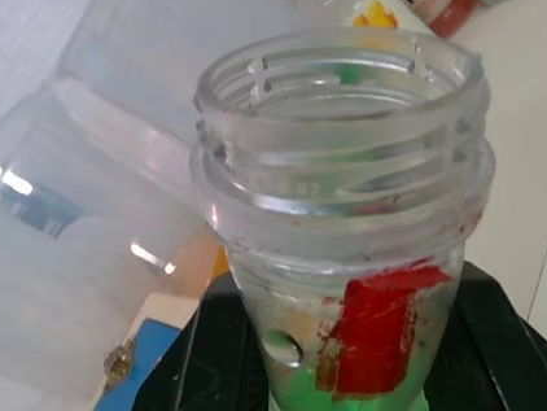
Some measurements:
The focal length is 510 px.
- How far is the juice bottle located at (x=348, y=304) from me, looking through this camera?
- 5.9 centimeters.
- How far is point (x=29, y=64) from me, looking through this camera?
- 57.3 centimeters.
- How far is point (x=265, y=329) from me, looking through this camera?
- 6.6 centimeters.
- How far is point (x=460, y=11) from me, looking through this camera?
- 43.7 centimeters.
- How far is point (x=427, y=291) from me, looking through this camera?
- 6.1 centimeters.
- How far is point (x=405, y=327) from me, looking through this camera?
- 6.1 centimeters.
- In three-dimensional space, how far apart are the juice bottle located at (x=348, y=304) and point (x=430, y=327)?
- 1.3 centimeters.
